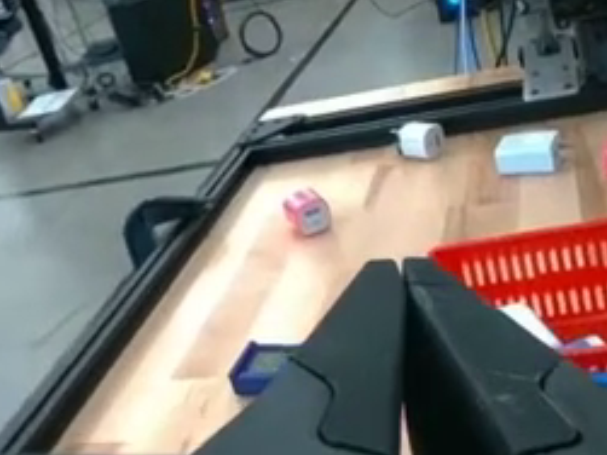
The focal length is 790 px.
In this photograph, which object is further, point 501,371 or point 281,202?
point 281,202

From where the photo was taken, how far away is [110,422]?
0.497 m

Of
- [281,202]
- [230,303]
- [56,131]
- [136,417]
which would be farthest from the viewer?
[56,131]

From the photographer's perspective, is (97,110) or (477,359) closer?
(477,359)

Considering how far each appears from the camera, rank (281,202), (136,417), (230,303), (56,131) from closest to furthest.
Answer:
1. (136,417)
2. (230,303)
3. (281,202)
4. (56,131)

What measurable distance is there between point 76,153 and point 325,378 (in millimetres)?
3937

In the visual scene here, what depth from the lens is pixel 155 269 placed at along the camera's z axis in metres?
0.637

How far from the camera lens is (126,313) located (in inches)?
23.20

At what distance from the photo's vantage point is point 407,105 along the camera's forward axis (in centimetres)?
80.9

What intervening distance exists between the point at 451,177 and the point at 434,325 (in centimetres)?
59.7

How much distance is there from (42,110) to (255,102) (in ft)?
4.100

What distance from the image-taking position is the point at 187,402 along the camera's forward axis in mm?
492

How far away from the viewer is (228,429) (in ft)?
0.212

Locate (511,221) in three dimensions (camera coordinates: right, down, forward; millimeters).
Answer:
(154, -5, 577)

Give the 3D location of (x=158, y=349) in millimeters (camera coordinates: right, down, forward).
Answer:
(-100, 83, 554)

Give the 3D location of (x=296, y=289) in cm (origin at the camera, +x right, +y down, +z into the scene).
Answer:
(-0.5, 4.4, 57.7)

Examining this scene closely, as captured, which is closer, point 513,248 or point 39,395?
point 513,248

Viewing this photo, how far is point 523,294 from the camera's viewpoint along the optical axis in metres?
0.452

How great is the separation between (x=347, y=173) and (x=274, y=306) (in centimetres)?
20.8

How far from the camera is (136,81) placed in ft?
13.908

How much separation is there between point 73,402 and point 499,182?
1.182 ft

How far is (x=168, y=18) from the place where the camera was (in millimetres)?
4171

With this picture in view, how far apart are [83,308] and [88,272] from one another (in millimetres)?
238
